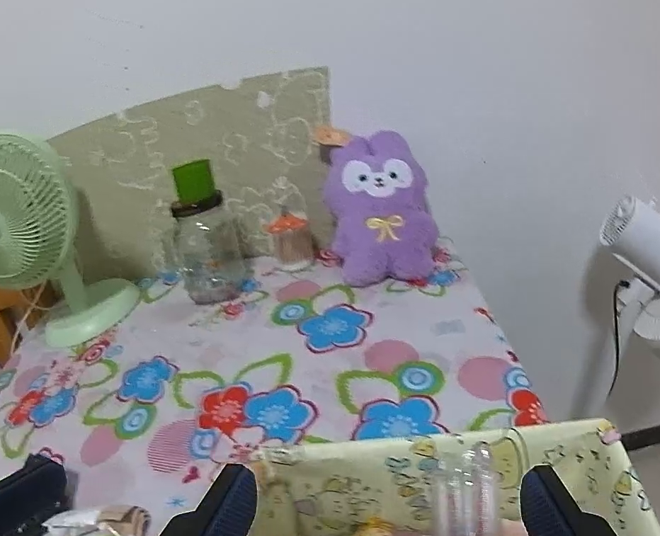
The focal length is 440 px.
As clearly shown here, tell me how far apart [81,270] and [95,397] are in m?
0.36

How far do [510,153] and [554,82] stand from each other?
143 millimetres

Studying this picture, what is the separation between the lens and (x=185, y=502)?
0.29 metres

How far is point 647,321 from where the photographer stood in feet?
1.80

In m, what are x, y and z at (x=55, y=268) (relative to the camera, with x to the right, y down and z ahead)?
(-0.361, -0.019, 0.495)

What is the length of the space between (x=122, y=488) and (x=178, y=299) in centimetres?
33.1

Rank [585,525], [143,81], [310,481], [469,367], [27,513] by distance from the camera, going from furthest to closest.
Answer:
1. [143,81]
2. [469,367]
3. [27,513]
4. [310,481]
5. [585,525]

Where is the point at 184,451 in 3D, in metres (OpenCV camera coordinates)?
(-0.130, 0.151, 0.339)

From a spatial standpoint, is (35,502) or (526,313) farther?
(526,313)

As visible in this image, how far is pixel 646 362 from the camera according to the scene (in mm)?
819

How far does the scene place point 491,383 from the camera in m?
0.36

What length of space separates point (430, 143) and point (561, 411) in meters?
0.68

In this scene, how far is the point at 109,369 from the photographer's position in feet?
1.55

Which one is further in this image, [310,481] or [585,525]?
[310,481]

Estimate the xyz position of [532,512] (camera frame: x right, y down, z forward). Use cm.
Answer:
(5.1, 6.1, 8.9)

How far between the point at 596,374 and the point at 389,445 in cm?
84.7

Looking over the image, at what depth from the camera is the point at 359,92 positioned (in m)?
0.60

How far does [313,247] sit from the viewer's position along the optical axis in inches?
24.94

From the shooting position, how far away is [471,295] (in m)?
0.50

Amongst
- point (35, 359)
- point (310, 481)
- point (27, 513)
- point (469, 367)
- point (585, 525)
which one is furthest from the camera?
point (35, 359)

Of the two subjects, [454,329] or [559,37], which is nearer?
[454,329]

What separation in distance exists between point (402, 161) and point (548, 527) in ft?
1.77

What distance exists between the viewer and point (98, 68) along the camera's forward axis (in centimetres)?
56.1
